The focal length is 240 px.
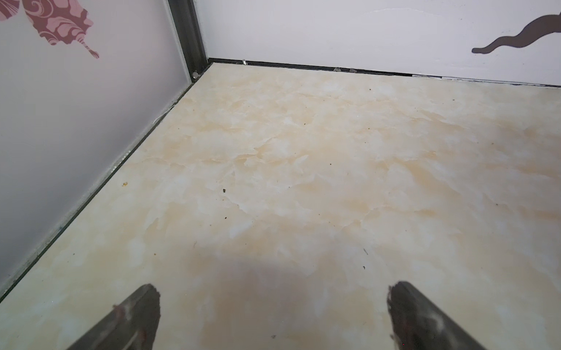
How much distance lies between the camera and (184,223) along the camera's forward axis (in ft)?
0.732

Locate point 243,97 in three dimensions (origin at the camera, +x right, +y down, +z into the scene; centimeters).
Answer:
(-5.4, -10.7, 35.1)

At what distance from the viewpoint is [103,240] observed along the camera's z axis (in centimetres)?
21.3

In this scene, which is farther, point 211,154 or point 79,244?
point 211,154

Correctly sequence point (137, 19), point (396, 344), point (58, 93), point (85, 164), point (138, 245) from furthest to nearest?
point (137, 19) > point (85, 164) > point (58, 93) > point (138, 245) > point (396, 344)

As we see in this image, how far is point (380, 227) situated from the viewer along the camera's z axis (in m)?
0.218

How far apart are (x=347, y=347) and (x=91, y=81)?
0.366 metres

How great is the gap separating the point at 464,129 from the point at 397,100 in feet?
0.276

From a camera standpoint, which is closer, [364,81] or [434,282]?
[434,282]

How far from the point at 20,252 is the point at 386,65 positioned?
53.1cm

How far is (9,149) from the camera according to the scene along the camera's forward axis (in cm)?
22.3

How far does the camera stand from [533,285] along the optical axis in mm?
187

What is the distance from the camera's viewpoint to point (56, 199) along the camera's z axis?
273mm

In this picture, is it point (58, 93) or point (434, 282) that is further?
point (58, 93)

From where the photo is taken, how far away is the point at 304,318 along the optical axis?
17.5 cm

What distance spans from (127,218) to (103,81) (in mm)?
187

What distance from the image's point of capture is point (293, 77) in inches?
15.17

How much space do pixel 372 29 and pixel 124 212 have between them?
15.99 inches

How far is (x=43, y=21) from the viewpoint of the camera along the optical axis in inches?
8.94

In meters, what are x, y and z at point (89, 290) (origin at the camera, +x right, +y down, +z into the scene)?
(-0.147, 0.083, 0.187)

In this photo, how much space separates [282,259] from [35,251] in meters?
0.274

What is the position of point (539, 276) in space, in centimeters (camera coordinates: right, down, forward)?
(19.1, 7.0, 19.1)

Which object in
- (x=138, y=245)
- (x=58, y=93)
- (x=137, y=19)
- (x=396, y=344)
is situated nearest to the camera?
(x=396, y=344)
